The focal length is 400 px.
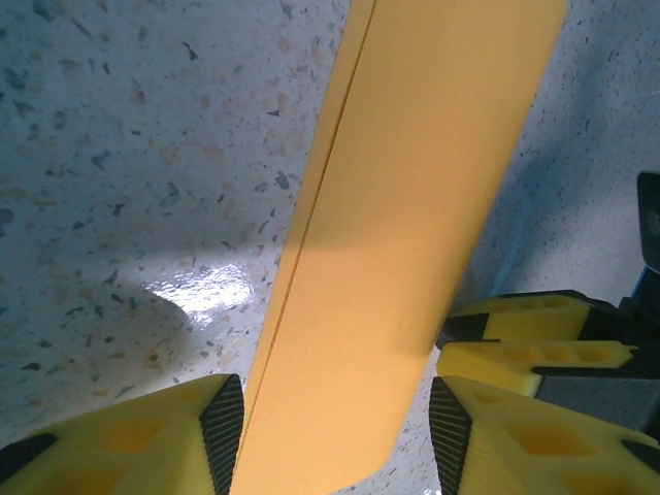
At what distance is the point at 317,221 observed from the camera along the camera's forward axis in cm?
11.0

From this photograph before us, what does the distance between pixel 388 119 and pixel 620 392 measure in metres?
0.111

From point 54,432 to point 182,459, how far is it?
0.074ft

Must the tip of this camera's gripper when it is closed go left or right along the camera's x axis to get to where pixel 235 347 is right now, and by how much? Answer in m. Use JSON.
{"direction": "left", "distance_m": 0.027}

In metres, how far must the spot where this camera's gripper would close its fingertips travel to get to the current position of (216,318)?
0.035

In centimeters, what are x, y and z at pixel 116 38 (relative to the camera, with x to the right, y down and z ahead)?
(-3.5, -3.4, 6.5)

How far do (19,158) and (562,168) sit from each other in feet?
0.749

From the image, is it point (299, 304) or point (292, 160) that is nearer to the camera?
point (292, 160)

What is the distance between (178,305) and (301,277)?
1.38 inches

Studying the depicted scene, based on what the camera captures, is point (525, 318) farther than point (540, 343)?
Yes

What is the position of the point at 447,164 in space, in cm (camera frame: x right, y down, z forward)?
(4.0, -2.8, 13.6)

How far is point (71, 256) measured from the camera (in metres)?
0.073

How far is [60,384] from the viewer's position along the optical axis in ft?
0.265

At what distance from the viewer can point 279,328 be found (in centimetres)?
11.6

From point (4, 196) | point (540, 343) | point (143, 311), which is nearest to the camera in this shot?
point (4, 196)

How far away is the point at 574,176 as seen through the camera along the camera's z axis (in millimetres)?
226

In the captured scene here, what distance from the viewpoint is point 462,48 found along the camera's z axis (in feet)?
0.395

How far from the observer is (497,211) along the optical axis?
0.179 metres

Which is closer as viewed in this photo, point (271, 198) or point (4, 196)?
point (4, 196)

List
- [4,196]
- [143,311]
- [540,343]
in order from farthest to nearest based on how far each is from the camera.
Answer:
[540,343]
[143,311]
[4,196]

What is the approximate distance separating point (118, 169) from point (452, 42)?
0.098 m

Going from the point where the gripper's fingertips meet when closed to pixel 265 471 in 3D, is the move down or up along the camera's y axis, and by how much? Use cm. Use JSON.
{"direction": "down", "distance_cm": 4.3}

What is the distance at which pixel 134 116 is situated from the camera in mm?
71

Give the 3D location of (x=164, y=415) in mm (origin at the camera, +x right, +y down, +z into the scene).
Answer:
(-29, 30, 70)

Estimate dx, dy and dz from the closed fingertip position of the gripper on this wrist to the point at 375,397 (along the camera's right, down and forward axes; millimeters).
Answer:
(18, 28, 73)

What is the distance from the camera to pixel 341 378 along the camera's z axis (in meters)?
0.145

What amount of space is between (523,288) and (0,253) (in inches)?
9.63
